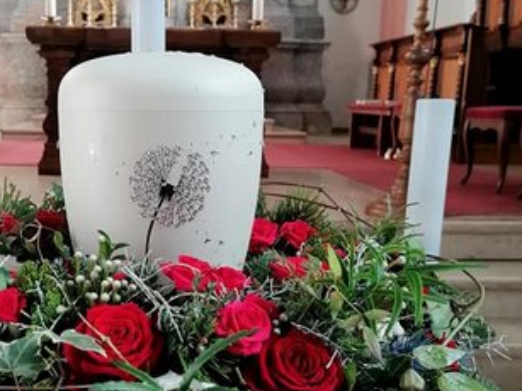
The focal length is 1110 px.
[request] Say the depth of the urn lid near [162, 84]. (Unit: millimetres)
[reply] Depth: 1240 millimetres.
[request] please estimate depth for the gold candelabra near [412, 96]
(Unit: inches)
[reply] Estimated at 154.7 inches.
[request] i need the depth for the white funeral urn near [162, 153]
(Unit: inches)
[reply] It's roughly 49.7 inches from the lens.
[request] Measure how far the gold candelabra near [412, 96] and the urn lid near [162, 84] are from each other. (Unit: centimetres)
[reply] roughly 285.3 centimetres
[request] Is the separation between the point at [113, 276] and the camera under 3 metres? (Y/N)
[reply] Y
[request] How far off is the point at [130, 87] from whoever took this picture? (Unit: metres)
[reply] 1.244 metres from the camera.
